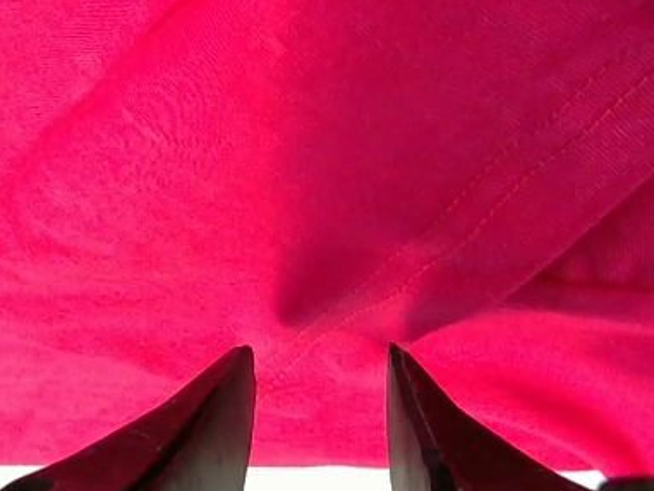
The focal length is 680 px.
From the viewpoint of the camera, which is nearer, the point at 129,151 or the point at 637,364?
the point at 129,151

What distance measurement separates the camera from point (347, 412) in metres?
0.194

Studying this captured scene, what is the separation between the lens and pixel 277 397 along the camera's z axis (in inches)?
7.48

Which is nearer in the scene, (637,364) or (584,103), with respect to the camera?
(584,103)

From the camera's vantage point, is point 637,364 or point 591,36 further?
point 637,364

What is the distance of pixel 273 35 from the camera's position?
100 millimetres

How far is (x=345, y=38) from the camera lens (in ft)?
0.324

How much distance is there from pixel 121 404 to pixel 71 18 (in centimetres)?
14.1

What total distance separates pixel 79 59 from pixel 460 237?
0.076 metres

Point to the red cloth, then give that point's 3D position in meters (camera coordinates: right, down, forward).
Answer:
[292, 79], at (-0.005, -0.025, 0.105)

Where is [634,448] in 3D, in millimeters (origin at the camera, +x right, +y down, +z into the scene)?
(77, 51, 164)

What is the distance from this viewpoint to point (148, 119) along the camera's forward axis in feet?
0.379

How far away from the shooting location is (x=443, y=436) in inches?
3.64

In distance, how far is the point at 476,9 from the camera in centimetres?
9.4

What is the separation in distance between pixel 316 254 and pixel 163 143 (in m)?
0.037

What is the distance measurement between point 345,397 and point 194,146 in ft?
0.314

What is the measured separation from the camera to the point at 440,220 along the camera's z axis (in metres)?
0.124

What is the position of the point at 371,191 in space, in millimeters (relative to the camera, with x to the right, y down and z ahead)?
(8, -10, 121)
